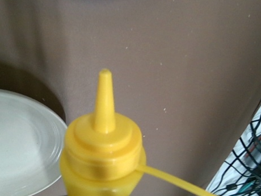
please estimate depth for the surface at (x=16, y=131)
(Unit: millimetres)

Close to 261 mm.

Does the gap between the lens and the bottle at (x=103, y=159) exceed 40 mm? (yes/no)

yes

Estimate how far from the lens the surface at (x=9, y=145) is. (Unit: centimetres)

27 cm from the camera.

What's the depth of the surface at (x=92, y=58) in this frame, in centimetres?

Roughly 25 cm from the viewpoint.

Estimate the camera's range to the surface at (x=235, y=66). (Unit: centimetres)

About 35 cm.

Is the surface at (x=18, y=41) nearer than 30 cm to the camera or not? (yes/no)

yes

